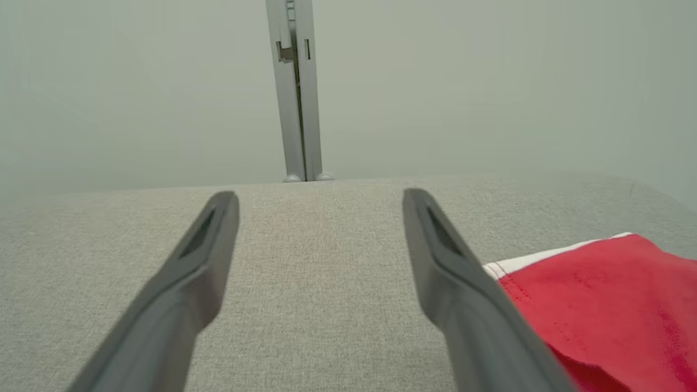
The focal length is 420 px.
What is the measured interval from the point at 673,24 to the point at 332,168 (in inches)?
23.85

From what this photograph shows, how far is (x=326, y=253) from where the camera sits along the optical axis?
1.250 ft

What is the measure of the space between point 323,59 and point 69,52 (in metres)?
0.47

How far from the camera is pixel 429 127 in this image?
78.0 centimetres

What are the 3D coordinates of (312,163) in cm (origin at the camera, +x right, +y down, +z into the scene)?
(-6.9, -6.4, 82.2)

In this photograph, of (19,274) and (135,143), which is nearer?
(19,274)

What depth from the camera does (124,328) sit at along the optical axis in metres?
0.07

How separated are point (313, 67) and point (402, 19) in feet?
0.55

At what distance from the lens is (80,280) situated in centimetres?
35.4

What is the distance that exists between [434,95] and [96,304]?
0.61 m

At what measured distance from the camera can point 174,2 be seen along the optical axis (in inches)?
26.29

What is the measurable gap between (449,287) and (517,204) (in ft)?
1.33

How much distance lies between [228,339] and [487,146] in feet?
2.08

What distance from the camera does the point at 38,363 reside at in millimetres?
280

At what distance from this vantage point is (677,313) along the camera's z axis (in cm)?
21.3

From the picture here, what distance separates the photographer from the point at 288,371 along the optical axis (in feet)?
0.90

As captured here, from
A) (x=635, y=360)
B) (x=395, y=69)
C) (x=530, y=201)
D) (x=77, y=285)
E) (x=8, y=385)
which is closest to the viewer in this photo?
(x=635, y=360)

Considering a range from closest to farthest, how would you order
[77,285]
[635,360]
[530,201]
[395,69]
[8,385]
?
[635,360], [8,385], [77,285], [530,201], [395,69]

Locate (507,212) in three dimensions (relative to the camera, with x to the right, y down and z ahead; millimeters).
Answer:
(161, 15, 443)

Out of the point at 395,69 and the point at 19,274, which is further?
the point at 395,69

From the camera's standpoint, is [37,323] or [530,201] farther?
[530,201]

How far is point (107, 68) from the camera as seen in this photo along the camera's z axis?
0.72 metres

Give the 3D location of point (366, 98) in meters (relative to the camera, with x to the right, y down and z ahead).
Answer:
(0.034, -0.177, 0.756)
